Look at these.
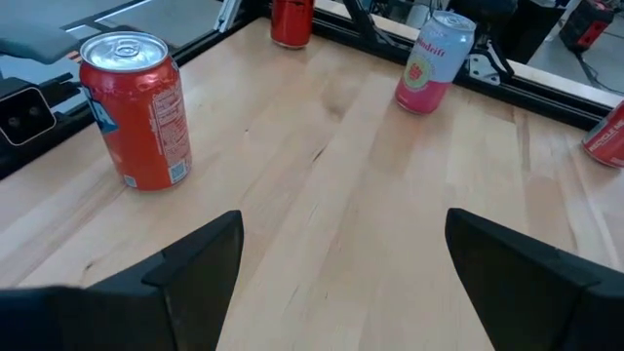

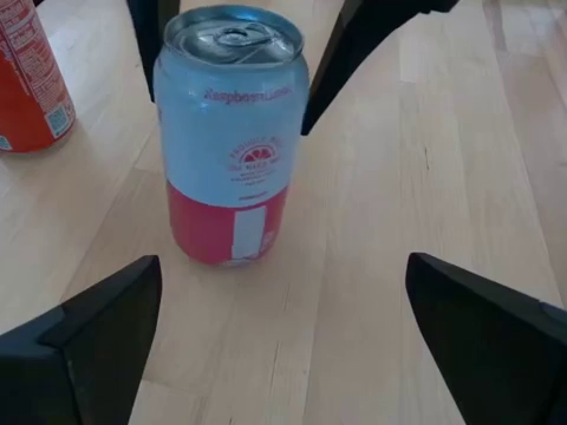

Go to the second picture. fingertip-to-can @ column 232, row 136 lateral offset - 0.6 inches to the left
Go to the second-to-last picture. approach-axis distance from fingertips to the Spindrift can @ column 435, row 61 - 12.4 inches
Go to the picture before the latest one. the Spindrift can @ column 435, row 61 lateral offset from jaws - 5.7 inches to the right
